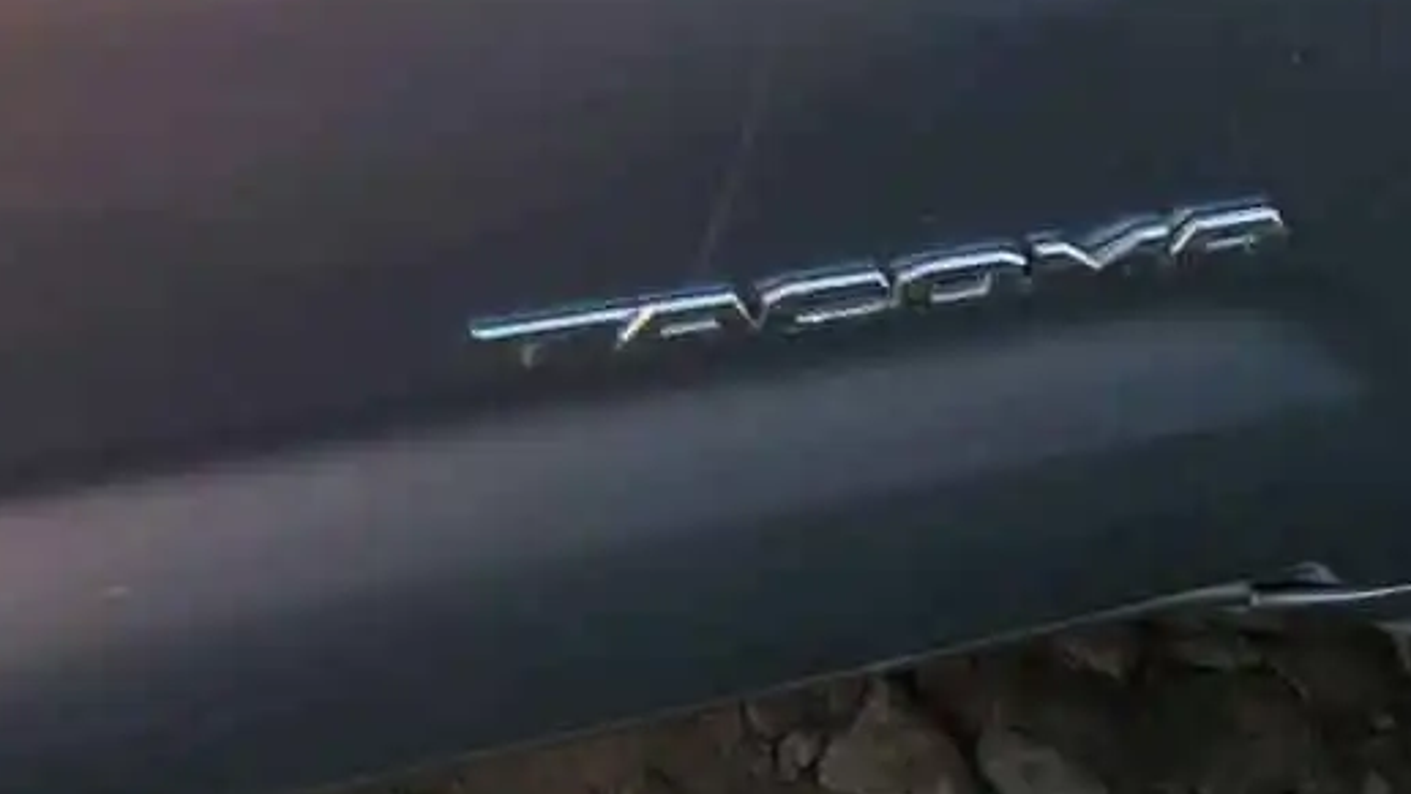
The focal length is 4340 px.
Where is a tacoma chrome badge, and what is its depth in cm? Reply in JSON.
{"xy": [902, 282], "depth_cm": 115.7}
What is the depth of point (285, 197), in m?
1.071
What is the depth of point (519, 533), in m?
1.160
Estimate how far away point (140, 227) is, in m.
1.062
